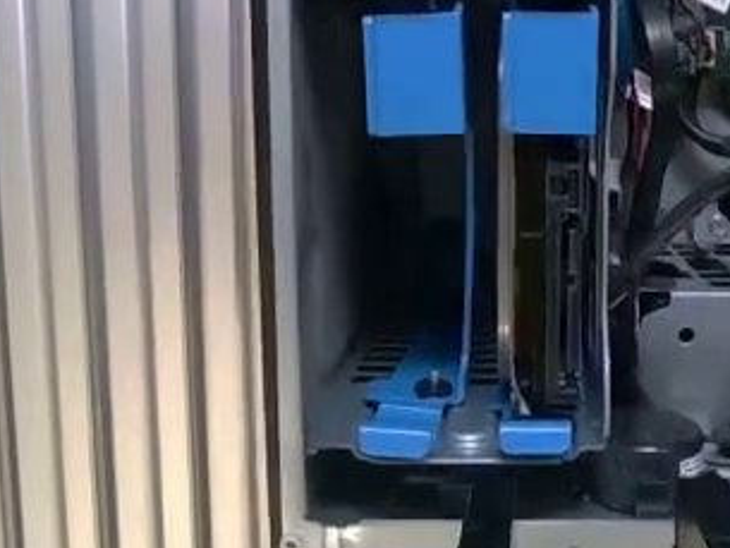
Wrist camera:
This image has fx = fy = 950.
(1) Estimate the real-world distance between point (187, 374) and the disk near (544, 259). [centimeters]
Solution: Around 21.7cm, point to point.
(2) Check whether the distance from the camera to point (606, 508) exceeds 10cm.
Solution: Yep
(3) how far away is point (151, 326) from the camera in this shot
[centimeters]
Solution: Roughly 39.3cm.
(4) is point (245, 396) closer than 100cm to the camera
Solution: Yep
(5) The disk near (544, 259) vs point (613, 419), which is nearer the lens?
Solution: the disk near (544, 259)
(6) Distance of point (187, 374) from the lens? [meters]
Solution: The depth is 0.394m.
